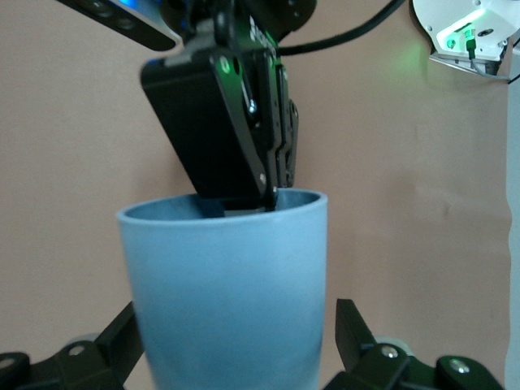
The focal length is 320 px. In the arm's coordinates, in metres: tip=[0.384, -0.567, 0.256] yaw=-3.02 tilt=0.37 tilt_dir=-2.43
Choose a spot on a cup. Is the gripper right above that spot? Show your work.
Cup: pixel (231, 301)
Spot straight below the gripper: (242, 317)
Error right in the picture ≈ -0.018 m
Error up in the picture ≈ 0.020 m
Picture right, in the arm's axes = (cos(yaw), sin(yaw)) = (cos(-3.02), sin(-3.02)) = (-0.993, -0.121)
Picture up, in the arm's axes = (-sin(yaw), cos(yaw)) = (0.121, -0.993)
Move = error right × picture right + error up × picture up = -0.018 × (-0.993, -0.121) + 0.020 × (0.121, -0.993) = (0.020, -0.018) m
New position = tip + move = (0.384, -0.567) + (0.020, -0.018) = (0.404, -0.585) m
Distance to move = √(0.020² + (-0.018)²) = 0.027 m
Lined up (within 0.02 m)? 0.027 ≥ 0.02, so no
